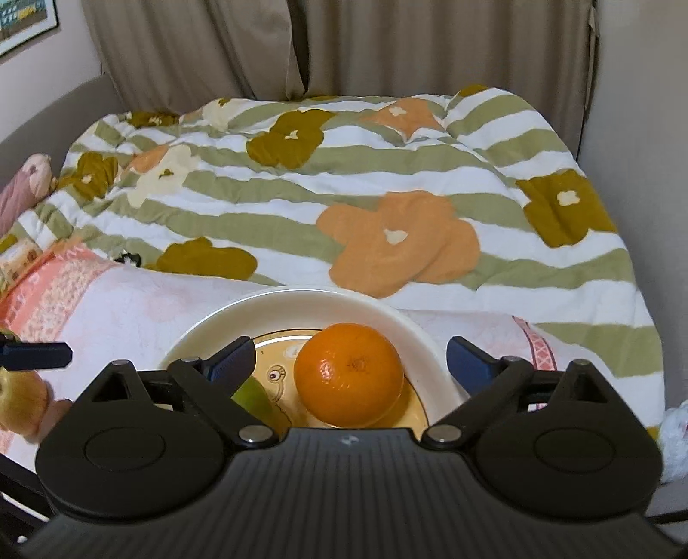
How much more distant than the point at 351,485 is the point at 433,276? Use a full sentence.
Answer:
Along the optical axis, the point at 433,276 is offset behind the point at 351,485 by 43.7 cm.
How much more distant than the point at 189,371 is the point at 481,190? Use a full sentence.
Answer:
Along the optical axis, the point at 481,190 is offset behind the point at 189,371 by 46.7 cm.
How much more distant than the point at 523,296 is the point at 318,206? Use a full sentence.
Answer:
Along the optical axis, the point at 318,206 is offset behind the point at 523,296 by 19.5 cm.
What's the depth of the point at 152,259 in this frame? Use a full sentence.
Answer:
The point at 152,259 appears at a camera distance of 58.7 cm.
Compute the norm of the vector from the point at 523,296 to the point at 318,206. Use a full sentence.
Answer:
A string stretched from the point at 523,296 to the point at 318,206 would measure 39.7 cm.
